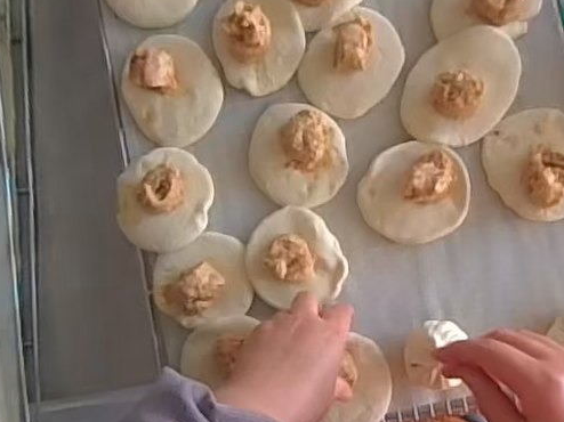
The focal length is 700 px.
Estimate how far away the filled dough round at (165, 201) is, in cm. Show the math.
Endpoints: (165, 147), (165, 253)
True size ≈ 9.0 cm
Size in the image = 253 - 147 = 106 px
Depth = focal length * true size / size in the image = 700 * 9.0 / 106 = 59.4 cm
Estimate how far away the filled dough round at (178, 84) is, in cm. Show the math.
Endpoints: (172, 34), (172, 147)
True size ≈ 9.7 cm
Size in the image = 147 - 34 = 113 px
Depth = focal length * true size / size in the image = 700 * 9.7 / 113 = 60.1 cm
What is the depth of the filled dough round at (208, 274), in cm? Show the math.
Endpoints: (151, 289), (253, 290)
True size ≈ 8.6 cm
Size in the image = sqrt((253 - 151)^2 + (290 - 289)^2) = 102 px
Depth = focal length * true size / size in the image = 700 * 8.6 / 102 = 59.0 cm
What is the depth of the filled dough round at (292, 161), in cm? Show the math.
Endpoints: (299, 103), (299, 207)
True size ≈ 8.8 cm
Size in the image = 207 - 103 = 104 px
Depth = focal length * true size / size in the image = 700 * 8.8 / 104 = 59.2 cm
